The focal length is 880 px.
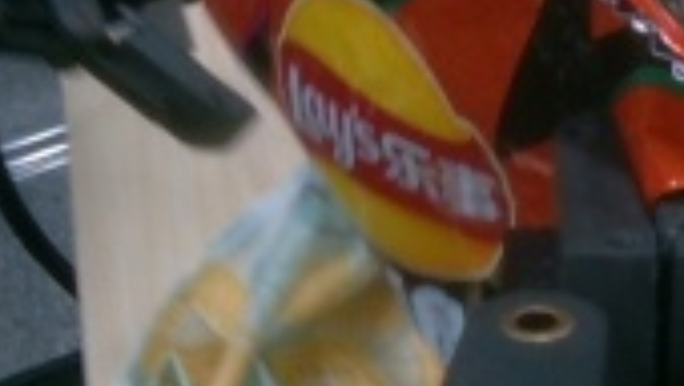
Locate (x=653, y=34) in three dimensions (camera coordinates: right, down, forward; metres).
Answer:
(0.036, -0.019, 0.097)

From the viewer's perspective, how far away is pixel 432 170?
0.445 ft

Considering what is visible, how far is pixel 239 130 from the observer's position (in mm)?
242

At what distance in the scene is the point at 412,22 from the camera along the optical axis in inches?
5.15

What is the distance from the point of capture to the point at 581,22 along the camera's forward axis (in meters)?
0.106

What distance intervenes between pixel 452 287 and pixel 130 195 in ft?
0.857

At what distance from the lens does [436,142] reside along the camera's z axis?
133 mm

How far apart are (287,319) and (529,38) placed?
0.608 feet

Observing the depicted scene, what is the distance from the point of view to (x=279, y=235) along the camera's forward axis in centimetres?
29.8

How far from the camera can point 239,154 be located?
383mm

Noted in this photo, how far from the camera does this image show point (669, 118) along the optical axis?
90 millimetres

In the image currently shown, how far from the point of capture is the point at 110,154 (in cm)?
40.0

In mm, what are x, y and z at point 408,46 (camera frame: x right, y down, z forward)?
(10, -22, 132)

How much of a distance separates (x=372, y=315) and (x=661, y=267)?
0.768ft

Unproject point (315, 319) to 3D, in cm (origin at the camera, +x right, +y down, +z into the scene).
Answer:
(-0.6, 4.0, 29.4)
